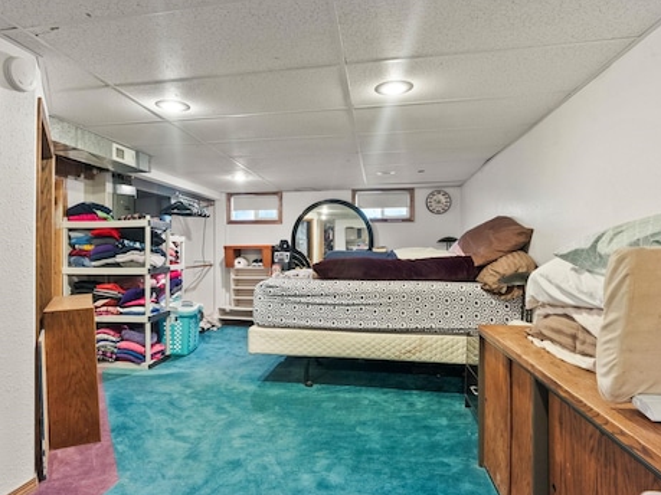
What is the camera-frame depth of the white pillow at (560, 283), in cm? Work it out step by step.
Opposite edges: (526, 283), (604, 283)
Actual size across the line of sight ≈ 28.3 cm
Size in pixels = 604 - 526 = 78 px
Focal length ≈ 390 px
Distance from the camera = focal length × actual size / size in pixels = 390 × 28.3 / 78 = 141.5 cm
